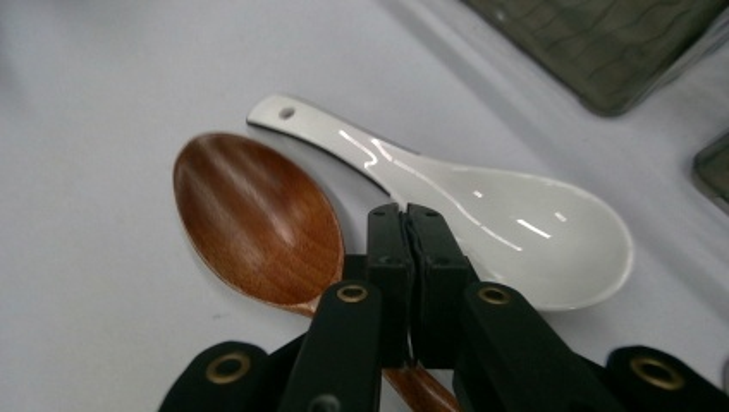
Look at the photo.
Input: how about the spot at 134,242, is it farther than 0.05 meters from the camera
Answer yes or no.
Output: Yes.
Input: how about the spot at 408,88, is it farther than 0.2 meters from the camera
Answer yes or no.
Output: No.
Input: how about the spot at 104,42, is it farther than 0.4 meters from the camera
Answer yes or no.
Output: No.
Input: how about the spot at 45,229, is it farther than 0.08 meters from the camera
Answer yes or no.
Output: Yes.
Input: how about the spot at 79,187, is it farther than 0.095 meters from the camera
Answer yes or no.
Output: Yes.
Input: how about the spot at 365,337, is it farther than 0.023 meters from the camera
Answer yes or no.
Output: Yes.
